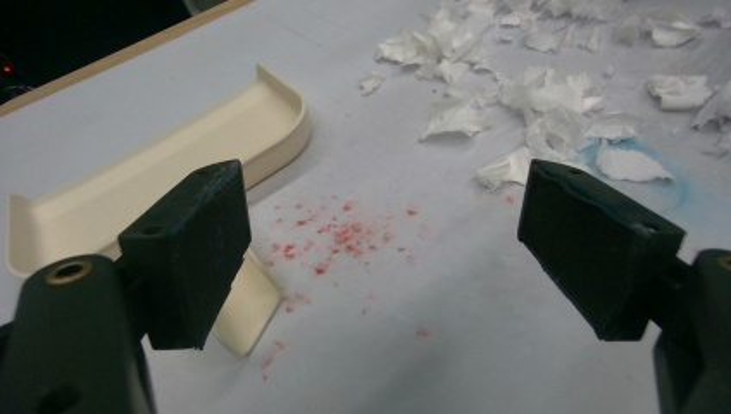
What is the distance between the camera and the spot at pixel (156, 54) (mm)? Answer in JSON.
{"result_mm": 358}
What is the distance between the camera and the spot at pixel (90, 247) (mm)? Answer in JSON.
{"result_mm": 205}
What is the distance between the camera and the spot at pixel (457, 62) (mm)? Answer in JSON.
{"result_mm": 251}
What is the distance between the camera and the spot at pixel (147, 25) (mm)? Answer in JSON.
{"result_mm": 1447}
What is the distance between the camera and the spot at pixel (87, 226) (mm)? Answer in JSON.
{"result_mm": 217}
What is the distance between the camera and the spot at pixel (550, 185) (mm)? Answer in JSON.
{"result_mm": 74}
